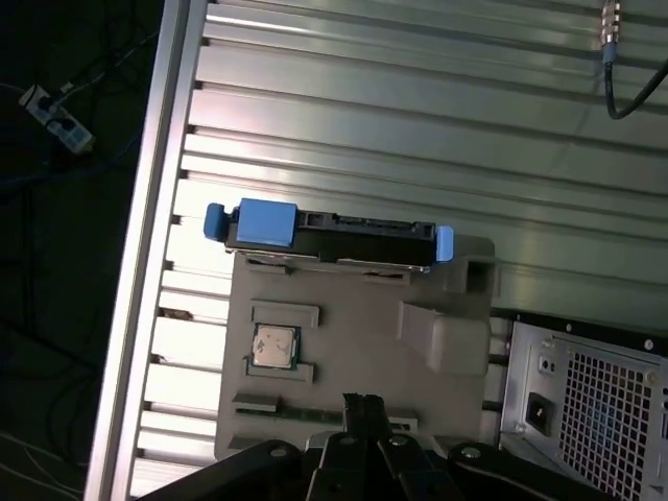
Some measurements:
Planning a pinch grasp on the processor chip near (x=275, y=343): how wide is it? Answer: Approximately 34 millimeters.
